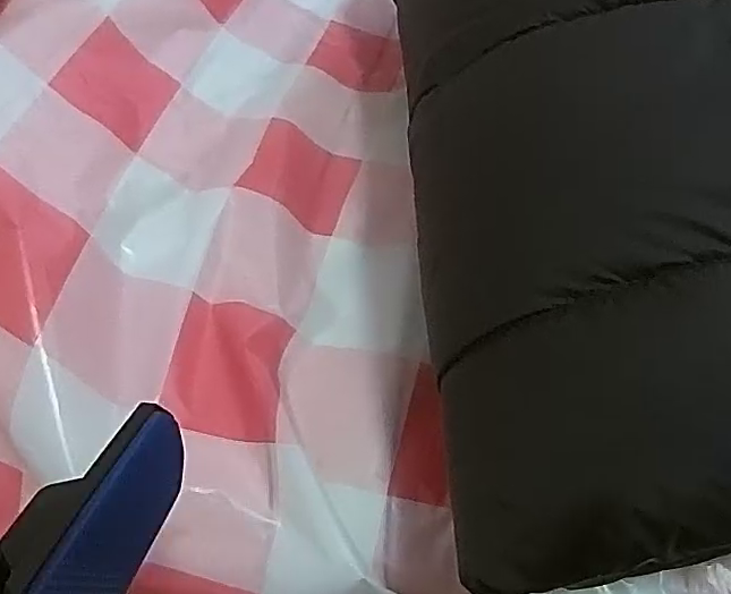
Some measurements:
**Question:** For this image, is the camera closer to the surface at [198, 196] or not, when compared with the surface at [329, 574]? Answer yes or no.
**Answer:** no

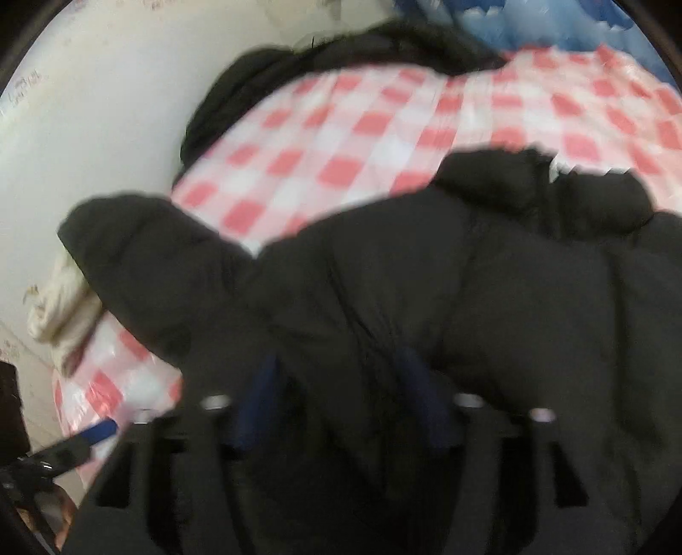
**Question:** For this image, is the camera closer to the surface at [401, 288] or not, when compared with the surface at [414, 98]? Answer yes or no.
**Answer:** yes

